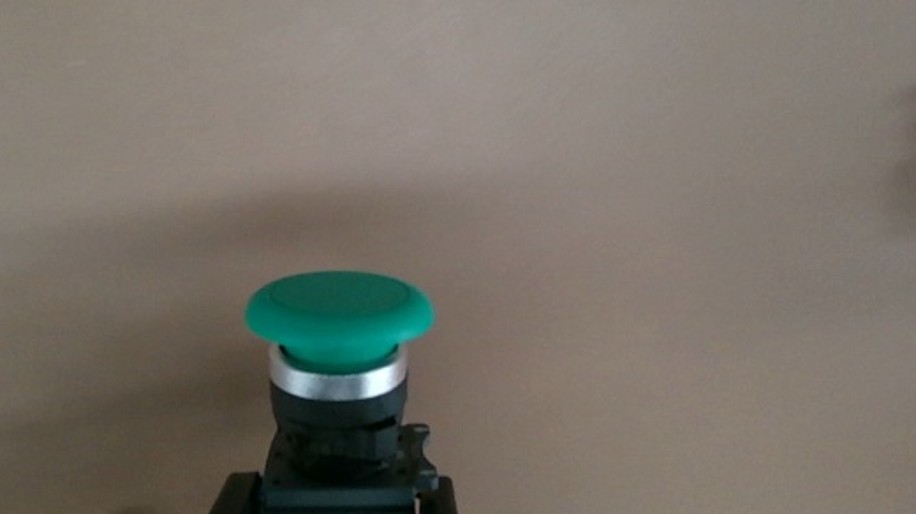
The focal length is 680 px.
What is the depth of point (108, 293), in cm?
34.9
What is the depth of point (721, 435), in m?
0.383
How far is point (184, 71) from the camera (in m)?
0.328
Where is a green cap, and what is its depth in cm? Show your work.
Location: (339, 321)
Edge pixels: (247, 322), (432, 322)
Size in the image = 432 - 247 = 185 px
True size ≈ 3.9 cm
Depth = focal length * true size / size in the image = 680 * 3.9 / 185 = 14.3 cm
